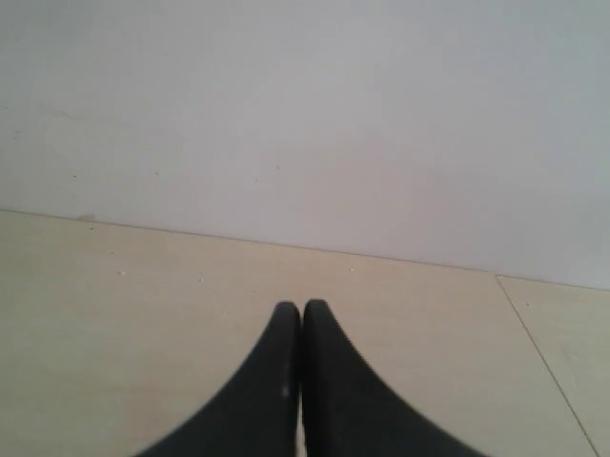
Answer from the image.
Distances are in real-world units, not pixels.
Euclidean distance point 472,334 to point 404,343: 10.0cm
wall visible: YES
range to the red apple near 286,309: can't see any red apple
